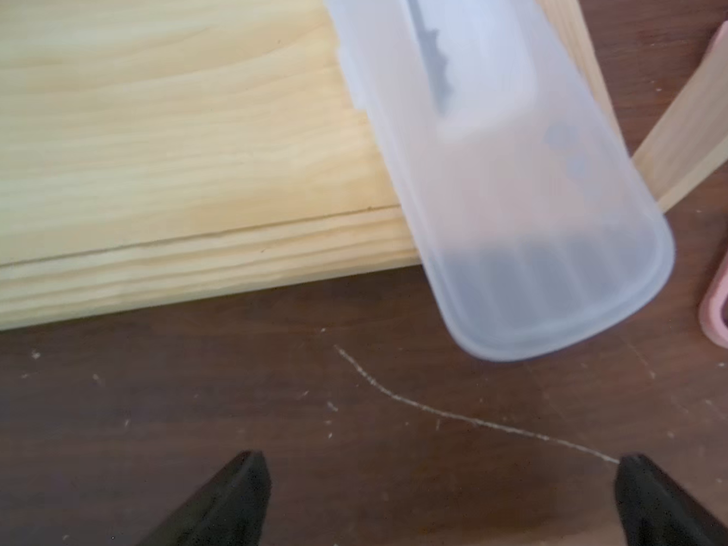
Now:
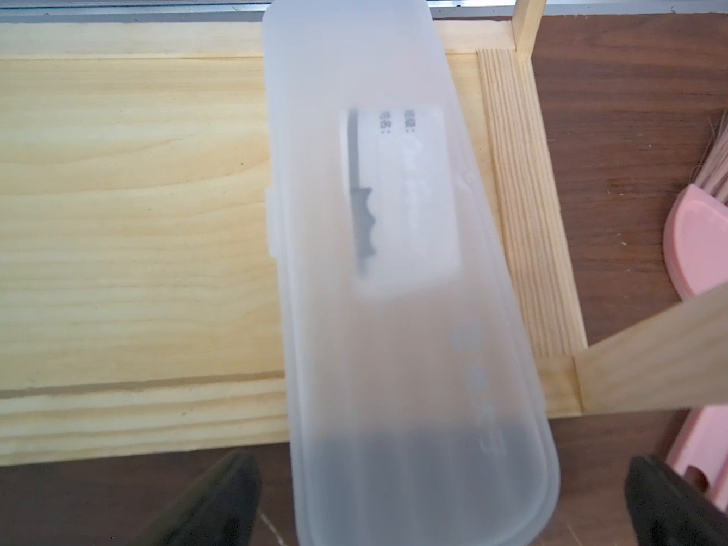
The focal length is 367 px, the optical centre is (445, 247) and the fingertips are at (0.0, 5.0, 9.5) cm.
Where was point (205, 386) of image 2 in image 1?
[278, 227]
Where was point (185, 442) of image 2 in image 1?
[268, 274]
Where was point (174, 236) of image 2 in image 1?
[226, 110]
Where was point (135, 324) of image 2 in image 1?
[205, 186]
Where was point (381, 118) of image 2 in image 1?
out of view
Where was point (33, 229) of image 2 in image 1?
[96, 117]
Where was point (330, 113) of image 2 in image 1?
out of view
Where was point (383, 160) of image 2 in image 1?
[443, 2]
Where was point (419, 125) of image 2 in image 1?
out of view
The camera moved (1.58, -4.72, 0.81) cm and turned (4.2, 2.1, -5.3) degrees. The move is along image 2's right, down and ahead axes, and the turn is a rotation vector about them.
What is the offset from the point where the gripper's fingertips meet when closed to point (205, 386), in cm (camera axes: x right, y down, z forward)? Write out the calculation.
Match in image 1: (278, 227)
Lens distortion: small
With the camera's turn undone = (278, 227) rotated by (-4.2, -2.1, 5.3) degrees = (263, 238)
Parallax in y = 238 - 386 = -148 px
Pixels from centre = 238 - 247 = -9 px
Depth = (focal length · move down - pixels from centre · move ahead) / parallax = (367 · (-4.72) - (-9) · 0.81) / (-148) = (-1732.24 - (-7.29)) / (-148) = -1724.95 / (-148) = 11.7 cm
Right of the camera ≈ -7.7 cm
Down from the camera ≈ 4.1 cm
From the fingertips = (right, down, depth) - fingertips = (-7.7, 4.1, 11.7) - (0.0, 5.0, 9.5) = (-7.7, -0.9, 2.2) cm
Between the fingers? no
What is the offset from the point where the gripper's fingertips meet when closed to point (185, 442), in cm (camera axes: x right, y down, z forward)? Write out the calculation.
Match in image 1: (268, 274)
Lens distortion: small
With the camera's turn undone = (268, 274) rotated by (-4.2, -2.1, 5.3) degrees = (247, 284)
Parallax in y = 284 - 442 = -158 px
Pixels from centre = 284 - 247 = 37 px
Depth = (focal length · move down - pixels from centre · move ahead) / parallax = (367 · (-4.72) - 37 · 0.81) / (-158) = (-1732.24 - 29.97) / (-158) = -1762.21 / (-158) = 11.2 cm
Right of the camera ≈ -8.0 cm
Down from the camera ≈ 5.5 cm
From the fingertips = (right, down, depth) - fingertips = (-8.0, 5.5, 11.2) - (0.0, 5.0, 9.5) = (-8.0, 0.5, 1.7) cm
Between the fingers? no
